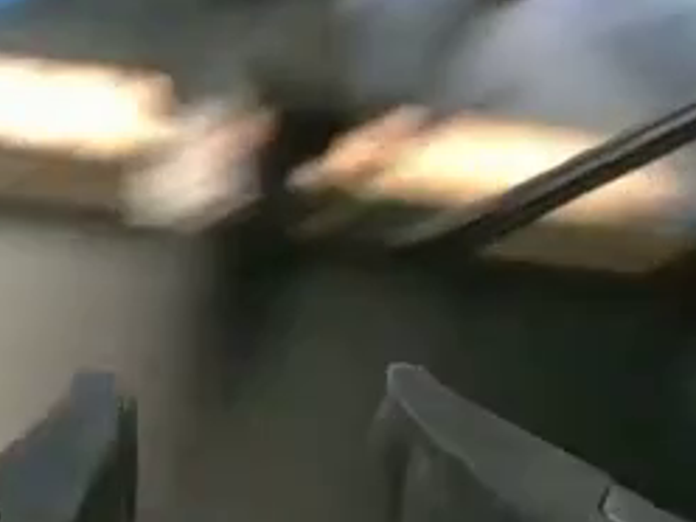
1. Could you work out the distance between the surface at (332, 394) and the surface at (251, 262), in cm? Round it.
12
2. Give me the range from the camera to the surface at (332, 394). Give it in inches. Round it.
23
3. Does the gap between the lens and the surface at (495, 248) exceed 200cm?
No.
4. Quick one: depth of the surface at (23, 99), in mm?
692
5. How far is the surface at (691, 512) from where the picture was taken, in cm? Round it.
60
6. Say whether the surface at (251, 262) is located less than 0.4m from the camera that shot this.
No.
